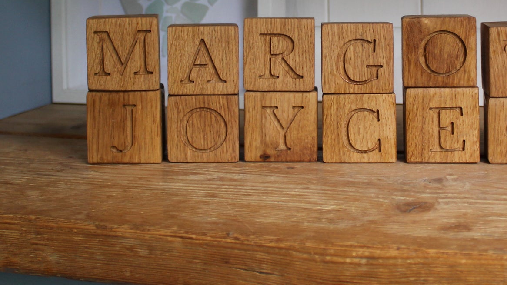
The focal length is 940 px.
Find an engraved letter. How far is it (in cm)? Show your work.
Location: (117, 55)
Edge pixels: (100, 55), (145, 51)
Size in the image = √((145 - 100)² + (55 - 51)²) = 45 px
True size ≈ 3.2 cm
Depth = focal length · true size / size in the image = 940 · 3.2 / 45 = 66.8 cm
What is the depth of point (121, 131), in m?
0.663
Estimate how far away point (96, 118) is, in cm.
66.2
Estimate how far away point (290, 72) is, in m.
0.657
